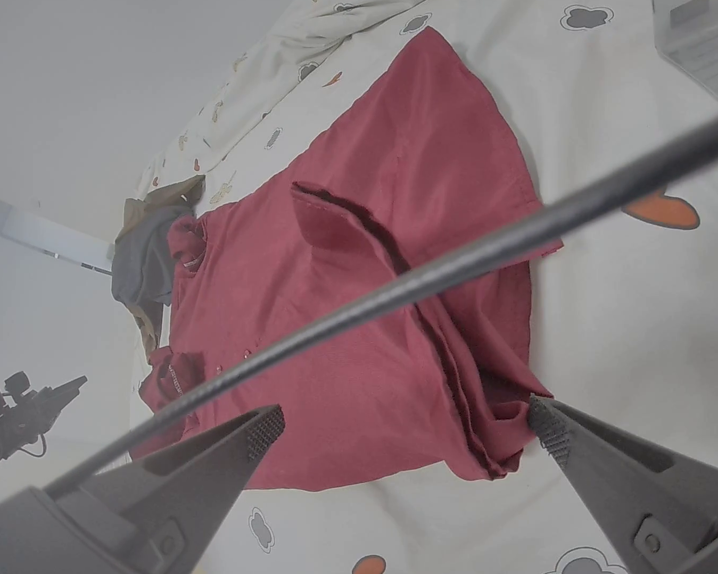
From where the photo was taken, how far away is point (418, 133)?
0.570 ft

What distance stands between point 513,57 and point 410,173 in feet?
0.439

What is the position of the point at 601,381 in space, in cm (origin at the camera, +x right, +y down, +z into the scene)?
(10.0, 4.2, 8.6)

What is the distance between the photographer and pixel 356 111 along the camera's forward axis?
0.822 feet

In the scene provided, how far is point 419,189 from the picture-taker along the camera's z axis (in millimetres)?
158

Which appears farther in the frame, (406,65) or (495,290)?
(406,65)

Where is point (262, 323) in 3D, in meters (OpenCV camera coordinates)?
(-0.091, 0.034, 0.257)

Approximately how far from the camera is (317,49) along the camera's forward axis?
395 millimetres

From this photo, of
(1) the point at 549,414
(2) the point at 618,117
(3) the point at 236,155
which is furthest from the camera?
(3) the point at 236,155

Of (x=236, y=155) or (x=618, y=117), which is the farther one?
(x=236, y=155)

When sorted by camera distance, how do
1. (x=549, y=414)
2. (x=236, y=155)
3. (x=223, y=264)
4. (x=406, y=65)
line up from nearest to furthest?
(x=549, y=414)
(x=406, y=65)
(x=223, y=264)
(x=236, y=155)

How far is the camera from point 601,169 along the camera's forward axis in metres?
0.101

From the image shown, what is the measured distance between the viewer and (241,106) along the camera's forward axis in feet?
1.753

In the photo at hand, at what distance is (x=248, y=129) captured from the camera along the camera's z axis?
22.05 inches

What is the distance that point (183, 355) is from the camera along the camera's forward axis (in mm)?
366

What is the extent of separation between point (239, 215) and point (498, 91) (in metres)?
0.336

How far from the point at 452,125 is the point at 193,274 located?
0.506 metres

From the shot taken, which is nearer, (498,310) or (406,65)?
(498,310)

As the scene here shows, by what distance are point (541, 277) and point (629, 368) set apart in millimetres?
58

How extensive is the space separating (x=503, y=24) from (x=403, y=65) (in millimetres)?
105

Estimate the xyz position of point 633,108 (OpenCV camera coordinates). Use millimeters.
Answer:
(152, -102, 90)

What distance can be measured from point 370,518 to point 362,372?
10.0 centimetres

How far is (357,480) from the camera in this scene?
14.9cm
